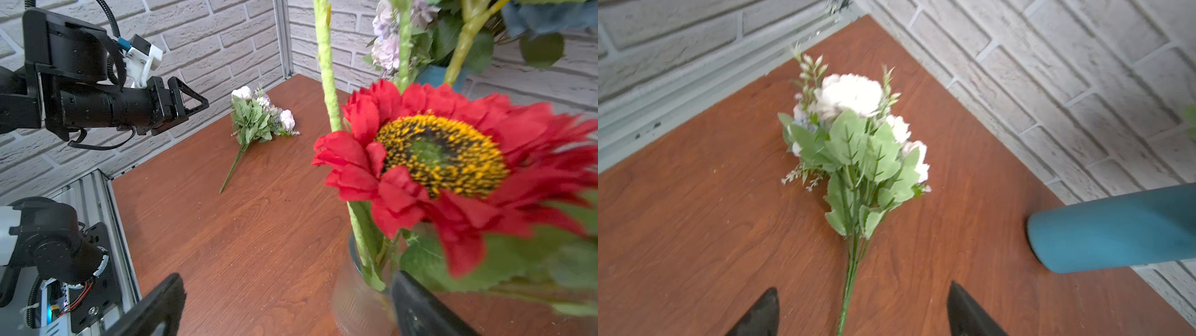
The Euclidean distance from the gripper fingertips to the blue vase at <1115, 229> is 15.8 inches.
